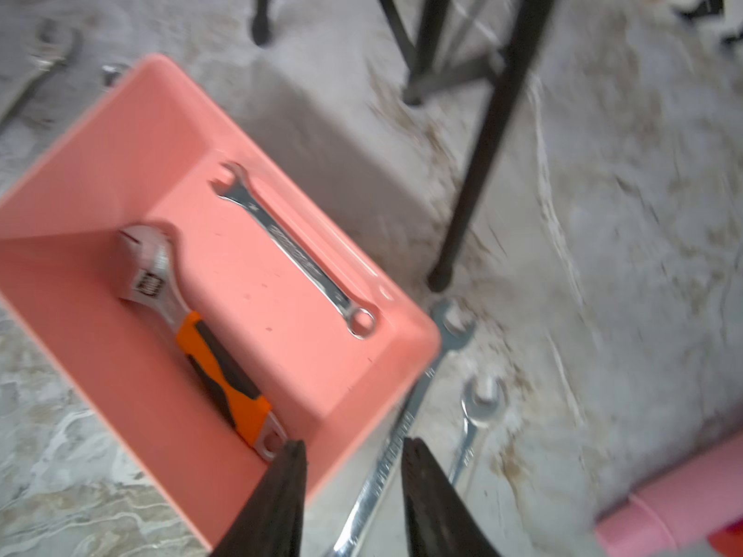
the pink cylinder separation from fingertips (centimetres) = 26
